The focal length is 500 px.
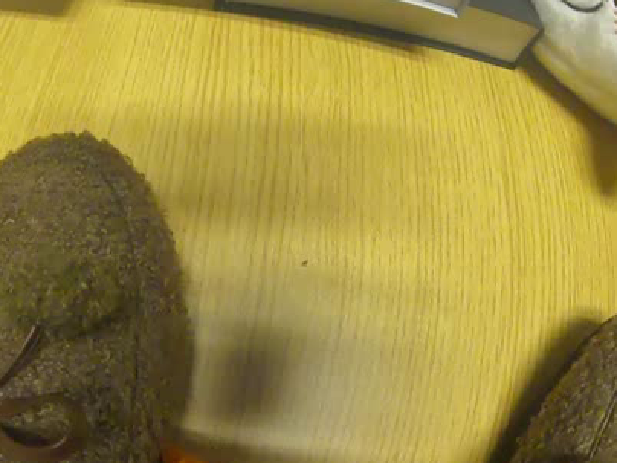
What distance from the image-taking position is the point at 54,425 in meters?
0.10

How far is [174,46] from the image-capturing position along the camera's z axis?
9.09 inches

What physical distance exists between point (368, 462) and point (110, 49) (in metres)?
0.24

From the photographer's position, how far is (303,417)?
17.5cm

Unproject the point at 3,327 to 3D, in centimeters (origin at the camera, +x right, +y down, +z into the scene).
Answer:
(-7.5, 2.8, 10.7)

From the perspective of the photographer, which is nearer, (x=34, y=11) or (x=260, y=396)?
(x=260, y=396)

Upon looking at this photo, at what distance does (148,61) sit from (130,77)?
14 mm

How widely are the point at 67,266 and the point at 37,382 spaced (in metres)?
0.04

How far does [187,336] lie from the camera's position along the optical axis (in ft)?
0.59

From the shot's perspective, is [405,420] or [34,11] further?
[34,11]

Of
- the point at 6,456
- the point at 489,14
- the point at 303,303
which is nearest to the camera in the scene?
the point at 6,456

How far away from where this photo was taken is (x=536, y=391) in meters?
0.20

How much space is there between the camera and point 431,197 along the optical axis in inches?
8.73

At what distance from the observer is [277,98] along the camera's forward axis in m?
0.23

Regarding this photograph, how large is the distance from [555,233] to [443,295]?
0.08 m

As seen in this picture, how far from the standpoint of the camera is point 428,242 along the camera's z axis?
21.3cm

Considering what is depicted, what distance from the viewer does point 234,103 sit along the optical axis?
0.22 meters

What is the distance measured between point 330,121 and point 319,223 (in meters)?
0.06

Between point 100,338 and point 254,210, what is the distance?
0.10 m

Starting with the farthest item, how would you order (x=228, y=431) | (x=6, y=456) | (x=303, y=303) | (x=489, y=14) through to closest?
(x=489, y=14) → (x=303, y=303) → (x=228, y=431) → (x=6, y=456)

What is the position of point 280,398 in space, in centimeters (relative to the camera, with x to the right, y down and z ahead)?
(-0.7, 7.0, 17.6)

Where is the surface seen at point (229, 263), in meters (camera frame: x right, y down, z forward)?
(-0.030, 0.014, 0.193)

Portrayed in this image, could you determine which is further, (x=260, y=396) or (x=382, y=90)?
(x=382, y=90)
